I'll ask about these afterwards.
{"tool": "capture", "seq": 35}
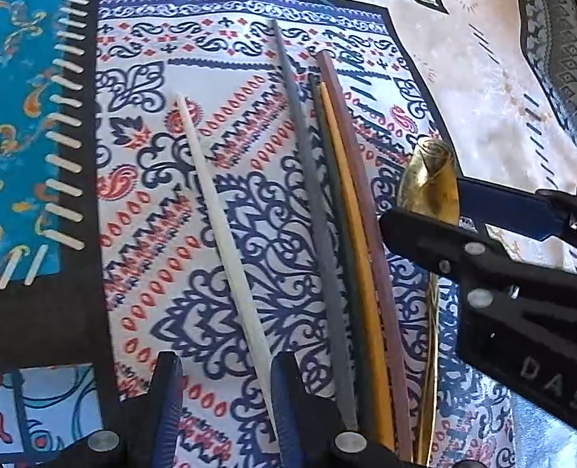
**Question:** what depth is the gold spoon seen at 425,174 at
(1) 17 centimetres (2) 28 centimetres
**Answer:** 1

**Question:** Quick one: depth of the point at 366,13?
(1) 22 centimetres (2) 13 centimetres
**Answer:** 1

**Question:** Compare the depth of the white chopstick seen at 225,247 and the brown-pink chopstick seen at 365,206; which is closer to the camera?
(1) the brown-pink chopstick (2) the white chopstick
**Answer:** 2

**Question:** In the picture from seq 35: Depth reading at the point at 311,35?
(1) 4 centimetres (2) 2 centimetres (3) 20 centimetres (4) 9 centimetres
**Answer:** 3

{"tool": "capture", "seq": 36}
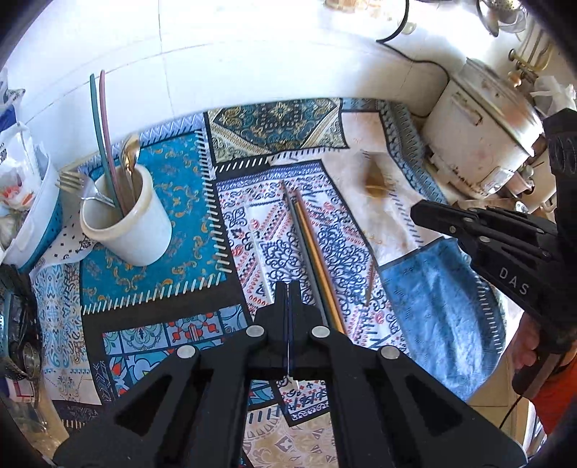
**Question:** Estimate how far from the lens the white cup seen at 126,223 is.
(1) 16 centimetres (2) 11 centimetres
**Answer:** 1

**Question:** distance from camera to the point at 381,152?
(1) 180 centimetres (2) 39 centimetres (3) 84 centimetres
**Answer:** 2

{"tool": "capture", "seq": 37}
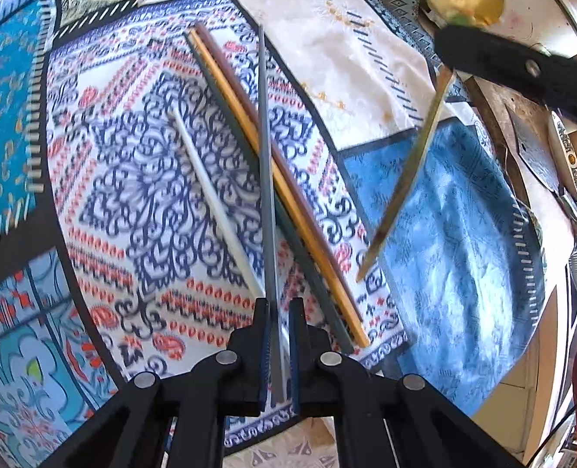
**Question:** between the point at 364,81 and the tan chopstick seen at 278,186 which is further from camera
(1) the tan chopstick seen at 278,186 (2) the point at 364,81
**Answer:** 2

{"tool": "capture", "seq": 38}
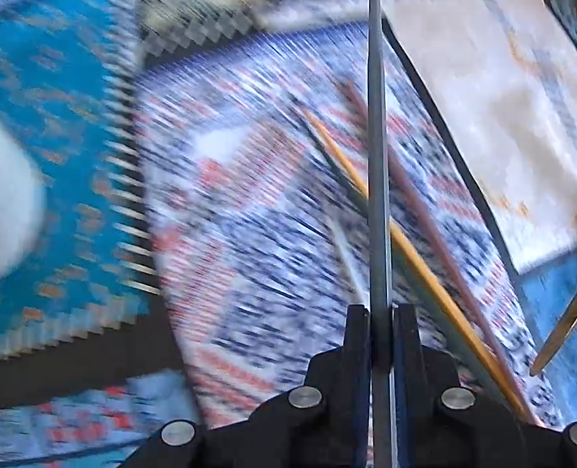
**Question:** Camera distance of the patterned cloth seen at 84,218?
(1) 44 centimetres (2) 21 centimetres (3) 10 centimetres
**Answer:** 2

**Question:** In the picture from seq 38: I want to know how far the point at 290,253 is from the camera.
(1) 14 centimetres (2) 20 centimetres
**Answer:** 2

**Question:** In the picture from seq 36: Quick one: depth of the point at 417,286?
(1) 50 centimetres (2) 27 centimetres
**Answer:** 2

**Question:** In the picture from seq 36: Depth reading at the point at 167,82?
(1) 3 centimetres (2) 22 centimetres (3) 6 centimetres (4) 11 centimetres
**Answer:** 2

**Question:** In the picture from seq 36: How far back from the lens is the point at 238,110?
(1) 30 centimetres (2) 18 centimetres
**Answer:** 1

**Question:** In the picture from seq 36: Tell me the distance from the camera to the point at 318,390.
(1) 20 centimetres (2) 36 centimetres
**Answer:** 1

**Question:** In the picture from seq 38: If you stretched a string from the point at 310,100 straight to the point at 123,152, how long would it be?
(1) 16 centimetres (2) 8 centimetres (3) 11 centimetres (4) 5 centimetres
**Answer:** 3

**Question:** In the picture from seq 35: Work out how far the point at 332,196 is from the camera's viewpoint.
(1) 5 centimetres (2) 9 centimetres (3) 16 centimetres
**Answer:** 3

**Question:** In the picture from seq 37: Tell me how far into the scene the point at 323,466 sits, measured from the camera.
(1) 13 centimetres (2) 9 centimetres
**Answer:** 1

